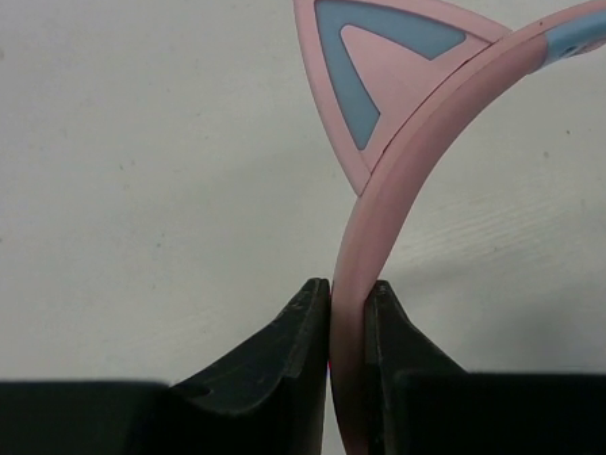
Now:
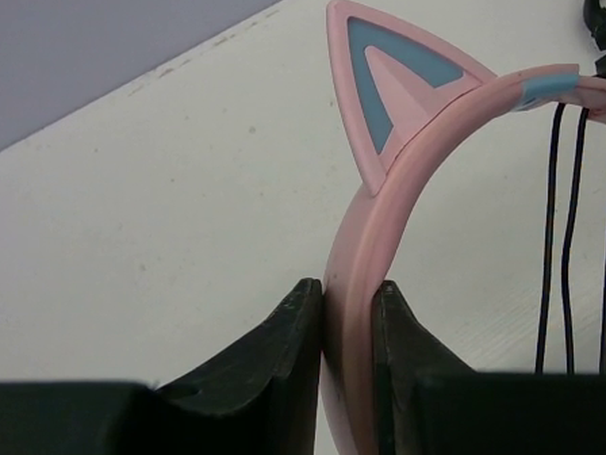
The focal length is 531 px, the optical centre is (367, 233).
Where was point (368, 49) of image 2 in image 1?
moved
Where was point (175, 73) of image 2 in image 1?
out of view
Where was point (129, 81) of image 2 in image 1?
out of view
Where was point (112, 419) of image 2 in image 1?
on the gripper
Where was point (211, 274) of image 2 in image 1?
[93, 90]
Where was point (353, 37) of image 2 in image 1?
moved
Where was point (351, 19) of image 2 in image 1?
moved
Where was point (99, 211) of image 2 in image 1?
out of view
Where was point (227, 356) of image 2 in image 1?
on the gripper
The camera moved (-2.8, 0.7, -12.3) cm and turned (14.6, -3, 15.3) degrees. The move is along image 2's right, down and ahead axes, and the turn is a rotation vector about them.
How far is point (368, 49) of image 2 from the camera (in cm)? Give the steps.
In image 1: it moved, so can't triangulate
Estimated depth ≈ 13.6 cm
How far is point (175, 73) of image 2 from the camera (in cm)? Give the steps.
In image 1: out of view, so can't triangulate
Estimated depth ≈ 62.1 cm
